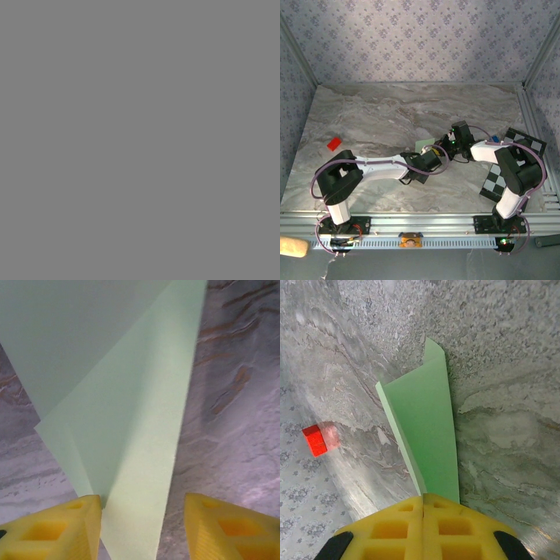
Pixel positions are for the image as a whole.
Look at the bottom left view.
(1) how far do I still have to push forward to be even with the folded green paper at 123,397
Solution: 3.1 centimeters
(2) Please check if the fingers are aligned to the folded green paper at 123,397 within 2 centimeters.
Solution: No
